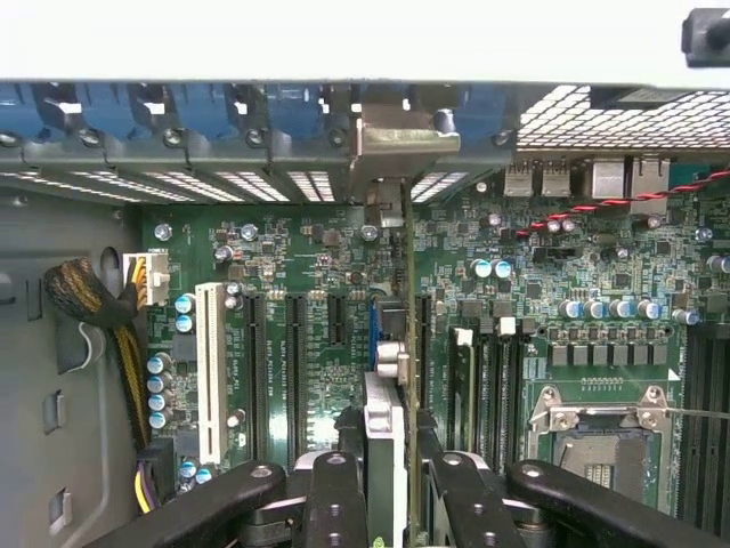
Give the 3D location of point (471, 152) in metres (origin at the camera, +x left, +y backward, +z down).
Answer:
(-0.027, -0.113, -0.032)

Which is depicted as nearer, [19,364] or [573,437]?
[19,364]

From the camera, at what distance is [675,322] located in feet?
0.76

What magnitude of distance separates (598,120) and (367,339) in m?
0.14

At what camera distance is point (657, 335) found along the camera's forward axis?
23.0 cm

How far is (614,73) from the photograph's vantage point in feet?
0.24

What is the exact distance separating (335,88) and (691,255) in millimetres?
215

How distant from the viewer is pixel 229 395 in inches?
8.84

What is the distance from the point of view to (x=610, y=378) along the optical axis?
23.1 cm

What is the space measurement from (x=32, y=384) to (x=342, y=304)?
126 mm

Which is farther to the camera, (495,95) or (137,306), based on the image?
(137,306)

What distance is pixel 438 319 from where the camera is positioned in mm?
226

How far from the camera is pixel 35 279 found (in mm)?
155

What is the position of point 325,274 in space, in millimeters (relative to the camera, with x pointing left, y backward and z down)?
(19, -223, -3)

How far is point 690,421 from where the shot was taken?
0.23 meters

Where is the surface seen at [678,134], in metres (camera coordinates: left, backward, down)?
(-0.116, -0.163, -0.054)

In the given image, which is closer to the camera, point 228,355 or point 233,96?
point 233,96

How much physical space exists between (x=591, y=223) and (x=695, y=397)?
0.11m

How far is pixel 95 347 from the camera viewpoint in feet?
0.58

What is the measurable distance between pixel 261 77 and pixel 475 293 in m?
0.18

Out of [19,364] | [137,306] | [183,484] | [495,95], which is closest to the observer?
[495,95]

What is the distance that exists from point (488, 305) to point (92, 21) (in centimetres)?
19.6

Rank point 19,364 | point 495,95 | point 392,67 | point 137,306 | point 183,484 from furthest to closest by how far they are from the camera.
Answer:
point 183,484 > point 137,306 > point 19,364 > point 495,95 > point 392,67
